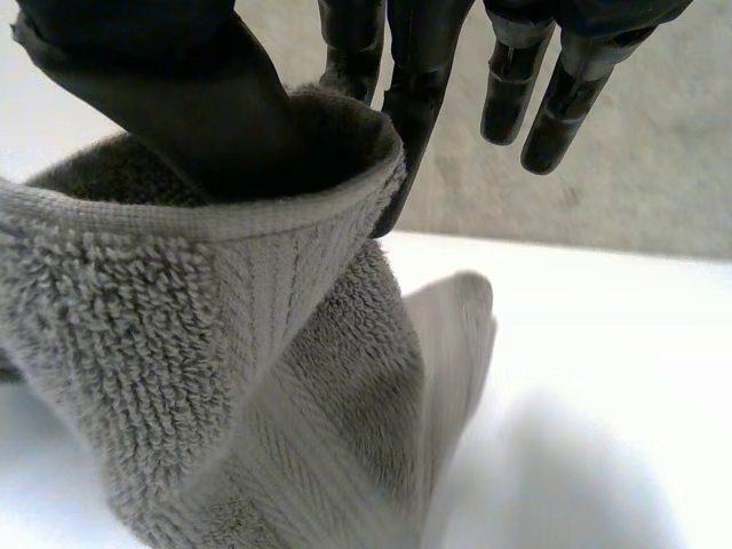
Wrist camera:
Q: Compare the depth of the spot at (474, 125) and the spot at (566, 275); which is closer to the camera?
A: spot at (566, 275)
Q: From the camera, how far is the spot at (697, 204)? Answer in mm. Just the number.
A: 553
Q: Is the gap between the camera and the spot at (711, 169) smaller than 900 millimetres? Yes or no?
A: Yes
